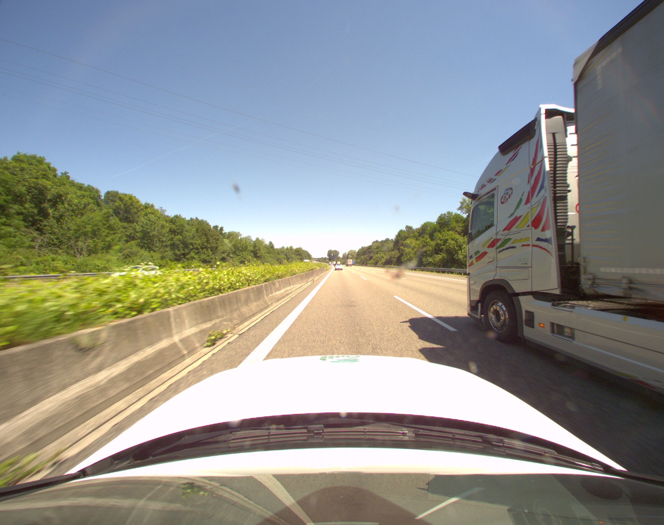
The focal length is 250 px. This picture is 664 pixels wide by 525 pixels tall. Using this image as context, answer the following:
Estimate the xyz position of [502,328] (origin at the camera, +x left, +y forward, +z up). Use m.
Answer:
(-3.10, 4.65, -1.24)

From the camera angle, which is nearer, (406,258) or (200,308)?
(200,308)

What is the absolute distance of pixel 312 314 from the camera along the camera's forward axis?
7577 millimetres

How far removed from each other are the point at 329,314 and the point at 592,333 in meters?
5.75

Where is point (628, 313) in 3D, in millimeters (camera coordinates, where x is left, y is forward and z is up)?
(-3140, 2673, -555)

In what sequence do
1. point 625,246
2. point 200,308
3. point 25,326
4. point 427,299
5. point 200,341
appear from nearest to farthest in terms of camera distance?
point 25,326 → point 625,246 → point 200,341 → point 200,308 → point 427,299

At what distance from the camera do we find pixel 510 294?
4427mm

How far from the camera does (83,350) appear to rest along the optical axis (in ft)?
8.79

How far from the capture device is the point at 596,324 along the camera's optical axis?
2894mm

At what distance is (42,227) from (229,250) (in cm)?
3254

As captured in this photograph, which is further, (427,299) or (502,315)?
(427,299)

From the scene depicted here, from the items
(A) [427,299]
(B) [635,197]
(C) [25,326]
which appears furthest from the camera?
(A) [427,299]

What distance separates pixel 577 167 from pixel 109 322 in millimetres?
6197

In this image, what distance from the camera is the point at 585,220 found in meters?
3.08

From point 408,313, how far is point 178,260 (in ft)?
162

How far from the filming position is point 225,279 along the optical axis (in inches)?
263

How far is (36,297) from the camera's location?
2895 millimetres

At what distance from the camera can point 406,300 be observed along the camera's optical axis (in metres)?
10.1

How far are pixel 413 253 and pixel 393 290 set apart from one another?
53599 mm

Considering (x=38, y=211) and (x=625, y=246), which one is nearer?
(x=625, y=246)

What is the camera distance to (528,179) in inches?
159

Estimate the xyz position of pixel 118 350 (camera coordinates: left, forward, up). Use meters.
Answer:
(2.72, 3.09, -1.10)

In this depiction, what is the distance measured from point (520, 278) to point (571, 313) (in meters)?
0.95
